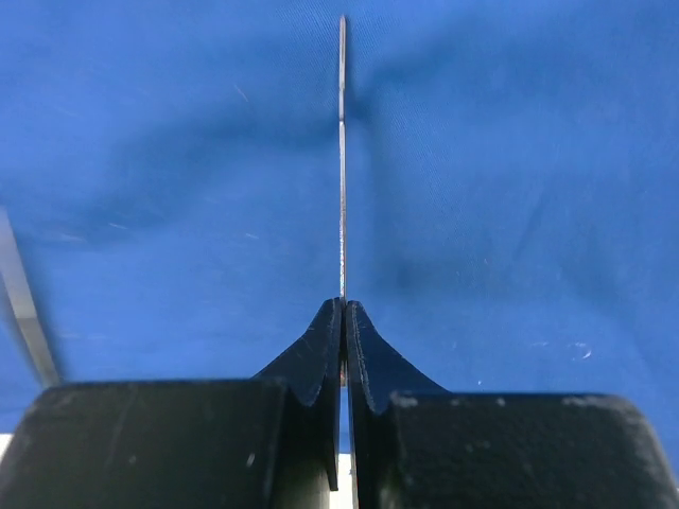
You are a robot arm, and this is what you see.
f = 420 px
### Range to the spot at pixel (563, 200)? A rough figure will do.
15 cm

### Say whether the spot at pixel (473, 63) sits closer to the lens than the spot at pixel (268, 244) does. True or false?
true

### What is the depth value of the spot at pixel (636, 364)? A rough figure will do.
17 cm

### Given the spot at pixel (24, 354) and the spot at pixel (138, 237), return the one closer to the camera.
the spot at pixel (138, 237)

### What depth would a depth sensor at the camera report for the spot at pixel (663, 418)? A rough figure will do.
18 cm

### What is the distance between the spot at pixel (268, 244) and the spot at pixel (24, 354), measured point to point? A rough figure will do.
15 cm

